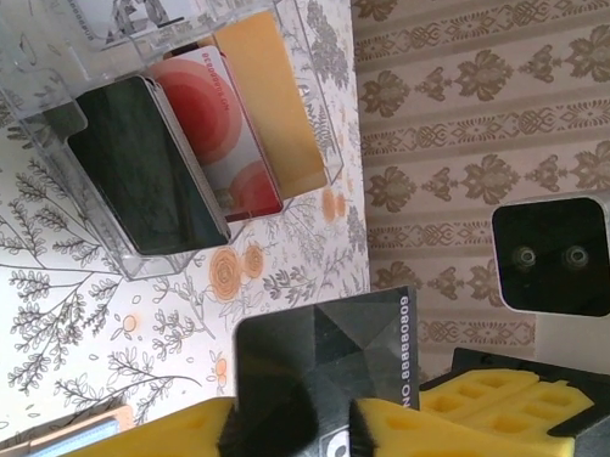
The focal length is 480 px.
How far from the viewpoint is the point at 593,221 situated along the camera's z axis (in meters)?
0.157

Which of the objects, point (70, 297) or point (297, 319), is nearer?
point (297, 319)

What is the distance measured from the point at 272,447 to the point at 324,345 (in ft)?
0.073

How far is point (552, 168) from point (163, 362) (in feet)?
1.777

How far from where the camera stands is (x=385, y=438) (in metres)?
0.071

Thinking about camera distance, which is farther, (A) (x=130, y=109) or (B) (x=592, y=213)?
(A) (x=130, y=109)

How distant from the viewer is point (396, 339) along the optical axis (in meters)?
0.110

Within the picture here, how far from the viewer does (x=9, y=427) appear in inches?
7.34

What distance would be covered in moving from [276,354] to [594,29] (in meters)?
0.669

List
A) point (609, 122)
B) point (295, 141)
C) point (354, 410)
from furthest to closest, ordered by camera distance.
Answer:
point (609, 122) > point (295, 141) > point (354, 410)

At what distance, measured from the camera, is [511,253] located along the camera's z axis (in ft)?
0.598

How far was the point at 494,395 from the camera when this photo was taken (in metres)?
0.144

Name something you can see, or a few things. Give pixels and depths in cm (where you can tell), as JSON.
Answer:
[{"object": "dark card", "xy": [403, 342], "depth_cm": 11.1}, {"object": "clear tray", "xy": [38, 111]}, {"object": "black card", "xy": [315, 366], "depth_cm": 9.6}]

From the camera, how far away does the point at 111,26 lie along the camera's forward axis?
19.9cm

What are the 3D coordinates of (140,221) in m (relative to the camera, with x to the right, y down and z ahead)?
(-0.082, -0.003, 0.235)

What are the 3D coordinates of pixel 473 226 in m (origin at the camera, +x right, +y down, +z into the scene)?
(0.228, -0.002, 0.651)

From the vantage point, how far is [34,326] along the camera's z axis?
0.658ft

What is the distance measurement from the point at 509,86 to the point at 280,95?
49.9 cm
